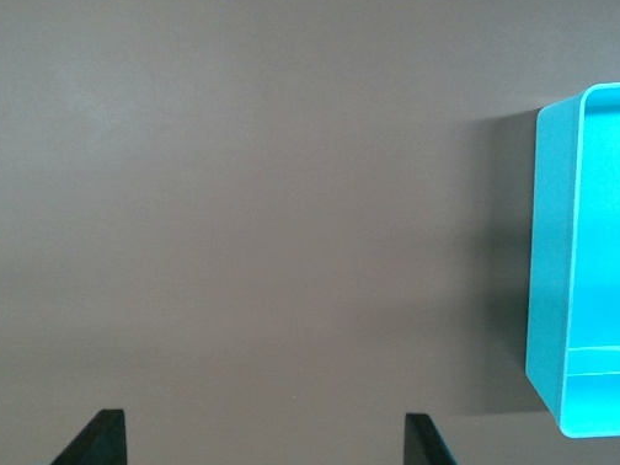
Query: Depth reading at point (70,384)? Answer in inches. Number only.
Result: 21.7
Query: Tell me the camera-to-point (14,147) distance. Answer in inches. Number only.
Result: 19.9
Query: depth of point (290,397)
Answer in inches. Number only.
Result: 21.6
